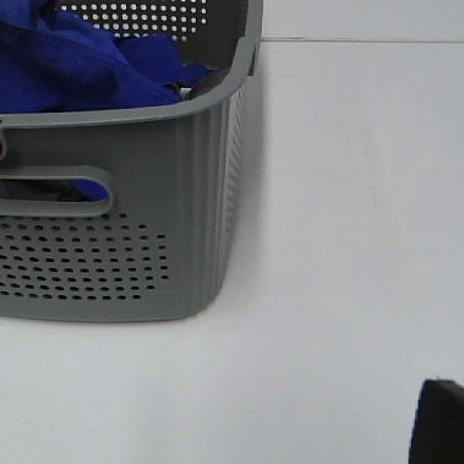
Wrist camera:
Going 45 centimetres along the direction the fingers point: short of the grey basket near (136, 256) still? no
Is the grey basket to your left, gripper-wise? yes
